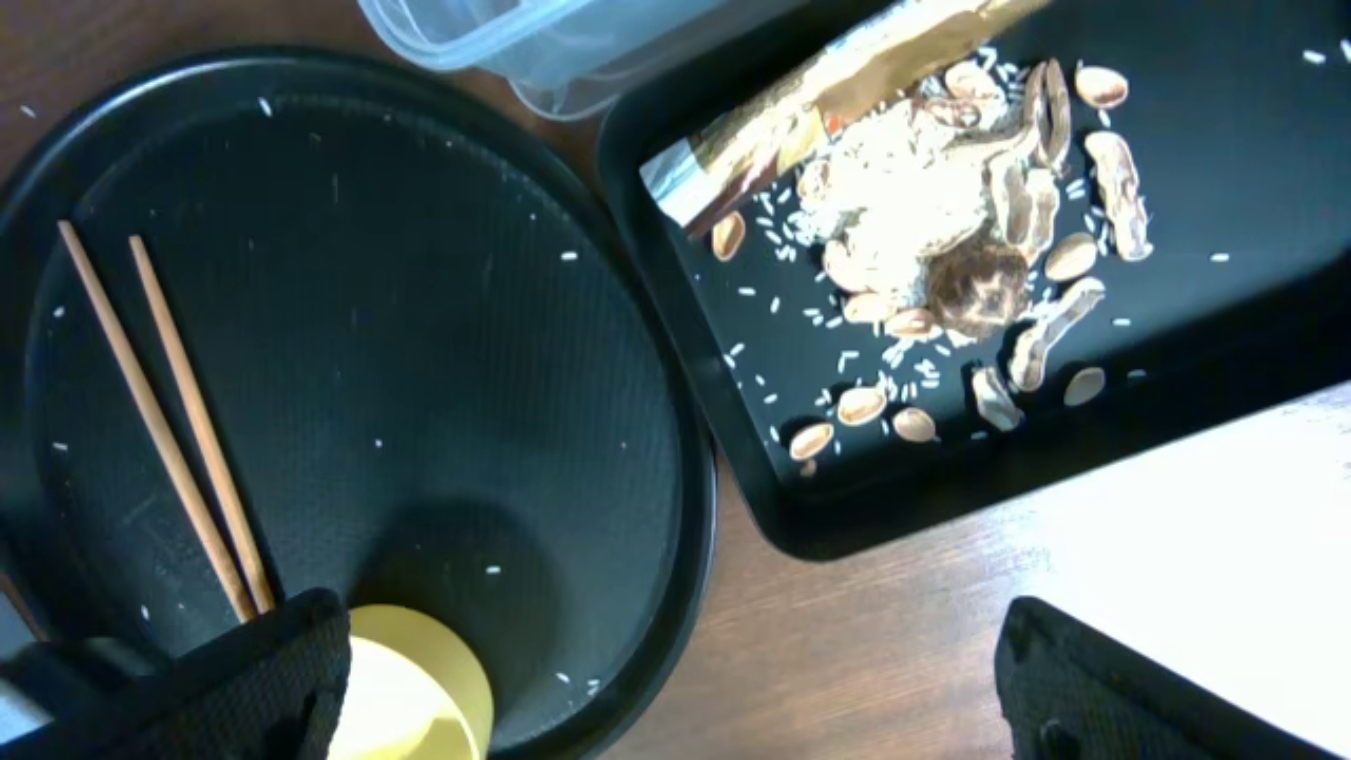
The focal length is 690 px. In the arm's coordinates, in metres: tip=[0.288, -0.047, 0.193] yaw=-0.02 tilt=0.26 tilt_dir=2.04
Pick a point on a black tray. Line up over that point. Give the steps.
Black tray: pixel (1231, 119)
Where the gripper would land: (731, 372)
Gap right in the image ~ 0.176 m
Gap up in the image ~ 0.099 m
Image right, in the arm's axes = (cos(yaw), sin(yaw)) = (cos(-0.02), sin(-0.02)) = (1.000, -0.020)
Image up, in the arm's axes = (-sin(yaw), cos(yaw)) = (0.020, 1.000)
Move = gap right * image right + gap up * image up = 0.176 * (1.000, -0.020) + 0.099 * (0.020, 1.000) = (0.178, 0.095) m
New position = tip + move = (0.288, -0.047) + (0.178, 0.095) = (0.466, 0.048) m
Length of the move = sqrt(0.178**2 + 0.095**2) = 0.202 m
Lined up to begin with (within 0.02 m)? 0.202 >= 0.02, so no
